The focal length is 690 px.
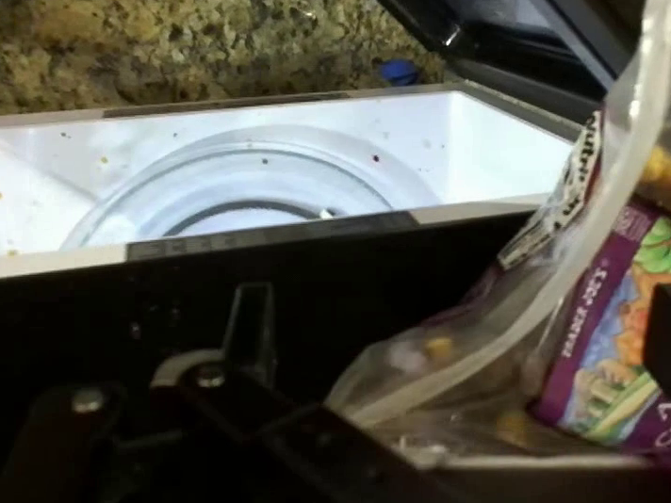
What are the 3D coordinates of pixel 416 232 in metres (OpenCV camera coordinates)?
(0.028, -0.007, 0.241)

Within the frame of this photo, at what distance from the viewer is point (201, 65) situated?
0.483 meters

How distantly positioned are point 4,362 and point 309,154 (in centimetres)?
28.0

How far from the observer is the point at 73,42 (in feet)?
1.497

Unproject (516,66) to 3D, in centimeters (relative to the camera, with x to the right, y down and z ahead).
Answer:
(10.0, -10.3, 38.2)

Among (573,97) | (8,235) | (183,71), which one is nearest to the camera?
(573,97)

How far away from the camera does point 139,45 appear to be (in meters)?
0.467

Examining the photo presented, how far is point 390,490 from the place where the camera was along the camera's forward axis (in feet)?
0.272

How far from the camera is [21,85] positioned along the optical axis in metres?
0.458

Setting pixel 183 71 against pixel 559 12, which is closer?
pixel 559 12

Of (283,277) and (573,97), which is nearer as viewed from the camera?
(283,277)

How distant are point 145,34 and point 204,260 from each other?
0.297 meters

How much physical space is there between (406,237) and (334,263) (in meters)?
0.027

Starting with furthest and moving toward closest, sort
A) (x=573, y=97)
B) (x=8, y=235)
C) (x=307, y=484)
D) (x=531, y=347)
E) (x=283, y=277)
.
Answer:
(x=8, y=235), (x=573, y=97), (x=283, y=277), (x=531, y=347), (x=307, y=484)

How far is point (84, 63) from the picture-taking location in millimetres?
463

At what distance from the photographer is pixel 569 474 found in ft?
0.315

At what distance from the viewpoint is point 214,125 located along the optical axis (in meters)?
0.443

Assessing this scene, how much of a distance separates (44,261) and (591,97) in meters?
0.243

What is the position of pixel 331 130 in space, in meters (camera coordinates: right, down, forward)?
(-0.003, -0.082, 0.466)

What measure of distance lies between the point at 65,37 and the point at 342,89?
19.4 centimetres

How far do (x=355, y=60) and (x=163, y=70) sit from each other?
0.454 feet

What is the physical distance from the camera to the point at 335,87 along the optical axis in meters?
0.512

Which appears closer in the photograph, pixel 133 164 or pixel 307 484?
pixel 307 484
